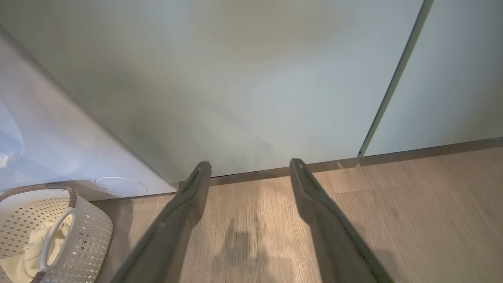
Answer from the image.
Prompt: Check whether the pale green cabinets at 255,78 lies at a greater depth than the washing machine at 46,149.
Response: No

Prompt: What depth does the camera see point 341,15 at (m)?
Response: 0.181m

Prompt: Need the closer of point 156,38 and point 265,246 to the camera.
Response: Point 156,38

Prompt: Report the depth value at point 162,97. (Unit: m)
Response: 0.243m

